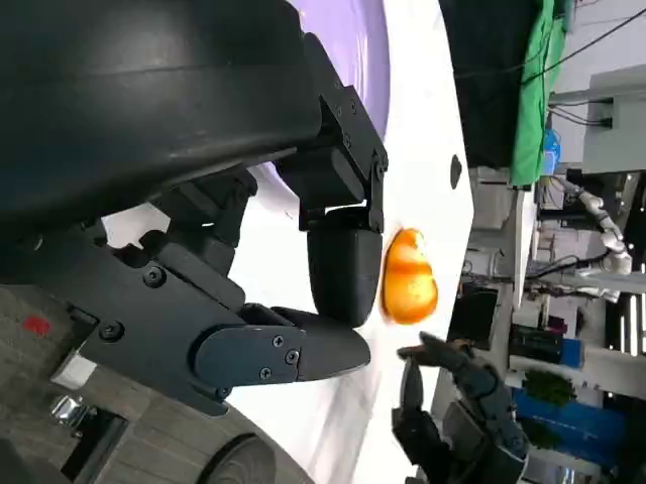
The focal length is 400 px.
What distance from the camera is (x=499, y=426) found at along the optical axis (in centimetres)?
27.6

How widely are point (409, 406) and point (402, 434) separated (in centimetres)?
2.2

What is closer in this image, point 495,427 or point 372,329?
point 495,427

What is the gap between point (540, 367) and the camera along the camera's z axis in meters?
4.607

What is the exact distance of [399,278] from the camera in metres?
0.426

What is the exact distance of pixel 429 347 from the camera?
1.040 feet

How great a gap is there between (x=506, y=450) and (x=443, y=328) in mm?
419

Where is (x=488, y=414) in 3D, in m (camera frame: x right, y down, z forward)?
(0.113, 0.122, 0.280)

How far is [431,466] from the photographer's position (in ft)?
1.017

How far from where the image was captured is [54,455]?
702 millimetres

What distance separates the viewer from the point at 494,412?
0.280 m

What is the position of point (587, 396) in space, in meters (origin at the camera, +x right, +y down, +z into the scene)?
(2.909, 1.728, 4.405)

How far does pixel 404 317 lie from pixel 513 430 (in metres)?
0.171

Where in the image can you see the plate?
(363,40)

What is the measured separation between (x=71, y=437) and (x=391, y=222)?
2.334ft

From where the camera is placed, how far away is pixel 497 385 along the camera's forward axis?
11.43 inches
